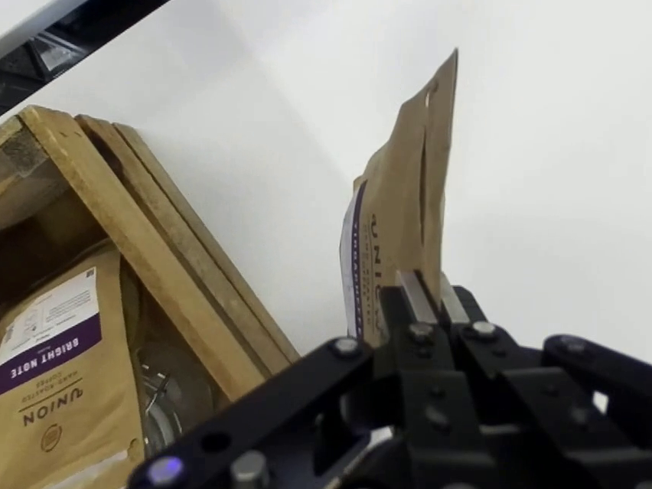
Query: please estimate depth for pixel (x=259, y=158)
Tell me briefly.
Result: Close to 44.4 cm.
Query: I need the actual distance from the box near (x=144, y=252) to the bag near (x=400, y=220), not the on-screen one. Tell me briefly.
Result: Around 19.4 cm, point to point.
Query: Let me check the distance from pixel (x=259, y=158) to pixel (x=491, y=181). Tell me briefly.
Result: About 19.5 cm.
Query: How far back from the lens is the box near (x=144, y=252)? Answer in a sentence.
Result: The camera is 31.8 cm from the box near (x=144, y=252).
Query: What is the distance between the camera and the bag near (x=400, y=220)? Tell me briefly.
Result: Maybe 18.0 cm.
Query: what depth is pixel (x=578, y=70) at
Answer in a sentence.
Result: The camera is 42.3 cm from pixel (x=578, y=70).
